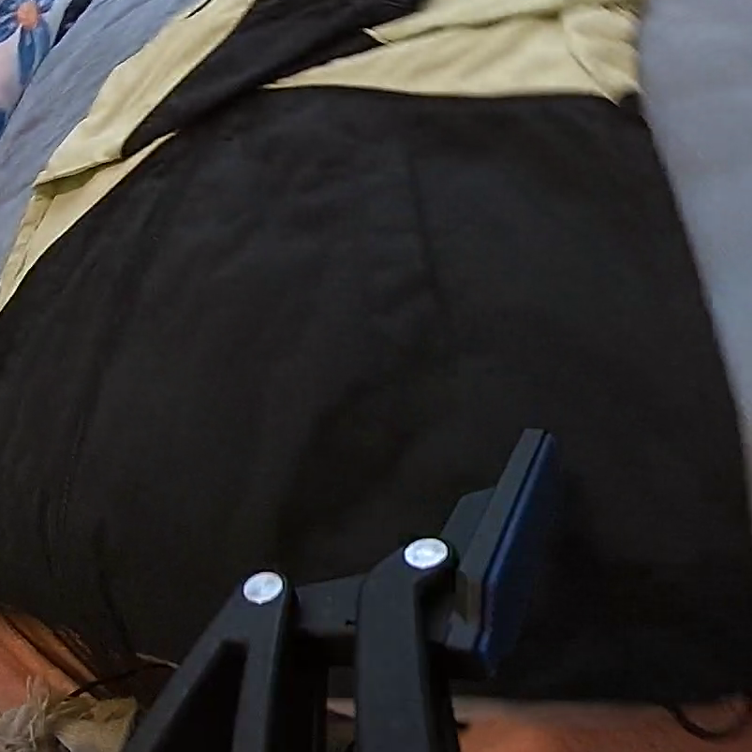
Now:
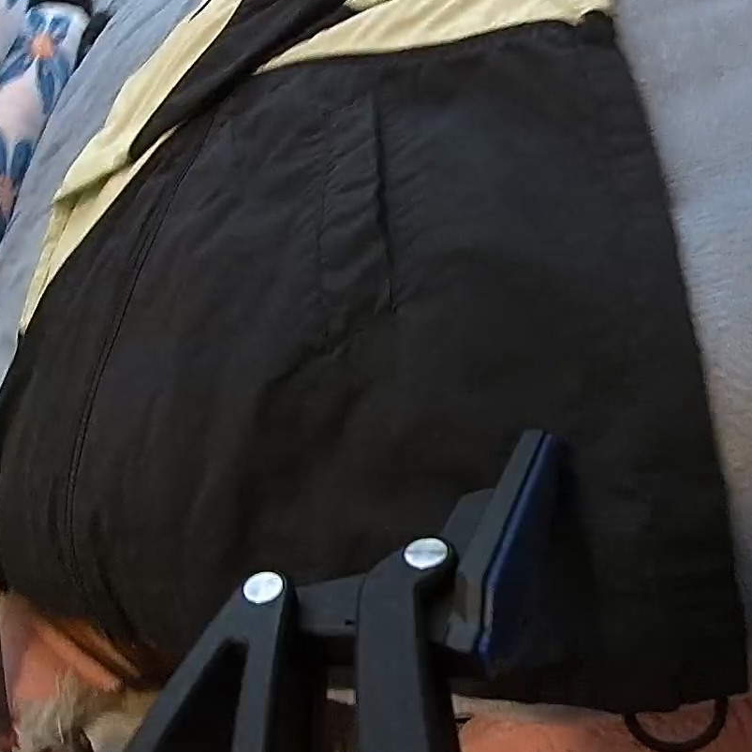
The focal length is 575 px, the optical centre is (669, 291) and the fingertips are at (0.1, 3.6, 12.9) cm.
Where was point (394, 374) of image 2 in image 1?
[448, 414]
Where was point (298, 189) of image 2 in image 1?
[326, 222]
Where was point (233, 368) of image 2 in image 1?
[268, 392]
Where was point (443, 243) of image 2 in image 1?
[493, 301]
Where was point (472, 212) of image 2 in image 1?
[515, 273]
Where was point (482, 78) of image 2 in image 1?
[515, 139]
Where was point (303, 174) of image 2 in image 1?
[331, 208]
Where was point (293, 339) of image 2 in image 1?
[338, 373]
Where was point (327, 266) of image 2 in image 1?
[371, 307]
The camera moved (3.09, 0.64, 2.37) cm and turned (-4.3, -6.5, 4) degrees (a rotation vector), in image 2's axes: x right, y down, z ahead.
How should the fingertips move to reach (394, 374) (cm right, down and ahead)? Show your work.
Same point in image 1: (448, 414)
Lens distortion: too large to triangulate
Depth by eye ≈ 13.7 cm
Right of the camera ≈ -7.2 cm
Down from the camera ≈ 2.2 cm
Offset = (right, down, depth) - fingertips = (-7.2, 2.2, 13.7) - (0.1, 3.6, 12.9) = (-7.3, -1.4, 0.8) cm
Would closing now pinch that exact spot? no
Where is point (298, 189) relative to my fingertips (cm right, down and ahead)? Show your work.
Same point in image 1: (326, 222)
Lens distortion: too large to triangulate
Depth by eye ≈ 19.5 cm
Right of the camera ≈ -15.1 cm
Down from the camera ≈ -4.1 cm
Offset = (right, down, depth) - fingertips = (-15.1, -4.1, 19.5) - (0.1, 3.6, 12.9) = (-15.2, -7.7, 6.6) cm
Would closing now pinch that exact spot? no
